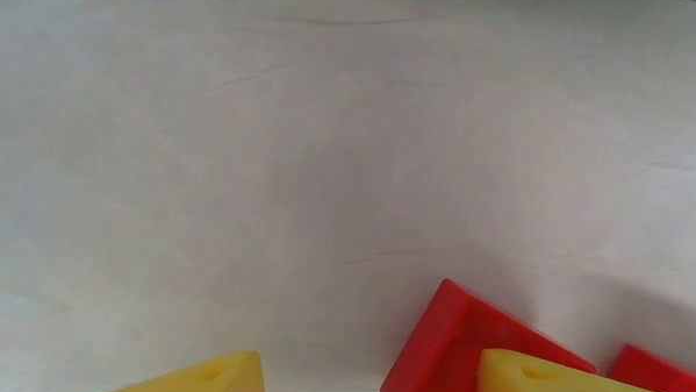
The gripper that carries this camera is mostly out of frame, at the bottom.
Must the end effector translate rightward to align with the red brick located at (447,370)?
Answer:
Yes.
